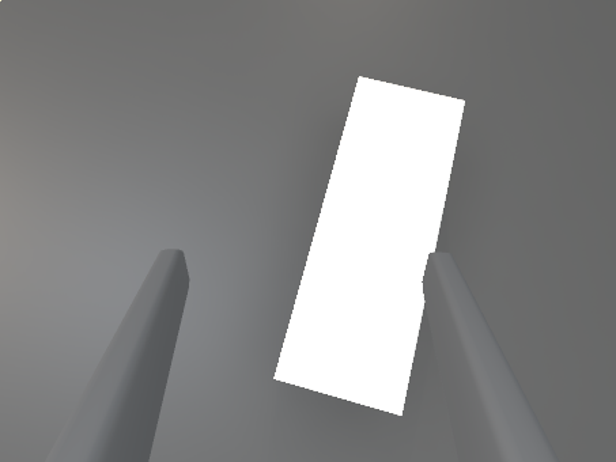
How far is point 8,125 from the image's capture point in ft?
0.872

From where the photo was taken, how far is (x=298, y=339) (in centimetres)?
19.3

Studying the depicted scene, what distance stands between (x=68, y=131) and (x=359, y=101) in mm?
166

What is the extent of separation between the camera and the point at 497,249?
9.57 inches

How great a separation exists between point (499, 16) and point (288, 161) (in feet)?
0.529

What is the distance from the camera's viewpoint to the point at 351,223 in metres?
0.208

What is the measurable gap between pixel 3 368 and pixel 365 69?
250 mm

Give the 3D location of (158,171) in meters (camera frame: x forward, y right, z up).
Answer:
(0.257, -0.083, 0.033)

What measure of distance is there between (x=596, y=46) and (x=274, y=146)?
20.3 centimetres

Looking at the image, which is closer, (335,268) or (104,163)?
(335,268)

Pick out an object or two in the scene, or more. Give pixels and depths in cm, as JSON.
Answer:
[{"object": "block", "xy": [373, 247], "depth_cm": 20.5}]

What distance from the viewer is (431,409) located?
8.67 inches

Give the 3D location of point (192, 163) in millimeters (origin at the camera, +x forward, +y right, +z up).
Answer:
(258, -64, 37)

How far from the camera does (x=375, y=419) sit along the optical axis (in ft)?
0.719

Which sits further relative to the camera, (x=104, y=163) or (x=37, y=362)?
(x=104, y=163)

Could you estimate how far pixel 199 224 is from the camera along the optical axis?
248 mm

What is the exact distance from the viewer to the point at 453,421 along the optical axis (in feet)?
0.338
